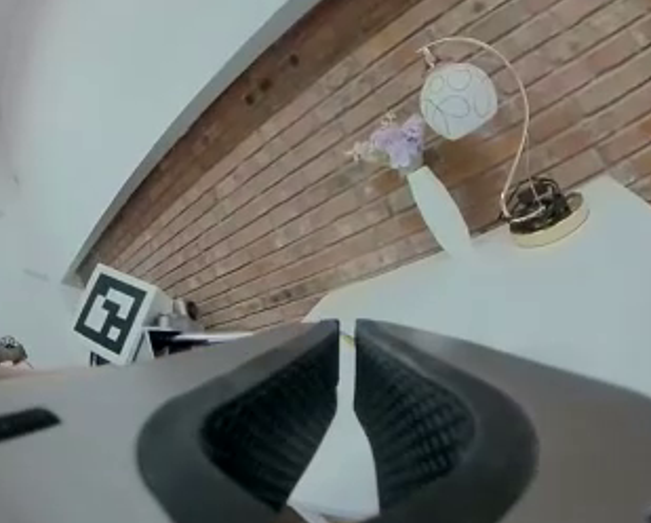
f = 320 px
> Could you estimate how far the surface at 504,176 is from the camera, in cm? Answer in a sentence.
Seen from the camera, the surface at 504,176 lies at a depth of 63.8 cm.
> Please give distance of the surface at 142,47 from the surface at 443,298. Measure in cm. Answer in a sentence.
The distance separating the surface at 142,47 and the surface at 443,298 is roughly 112.8 cm.
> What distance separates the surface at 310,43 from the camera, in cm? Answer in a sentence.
The z-distance from the camera to the surface at 310,43 is 69.5 cm.
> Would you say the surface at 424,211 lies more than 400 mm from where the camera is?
yes
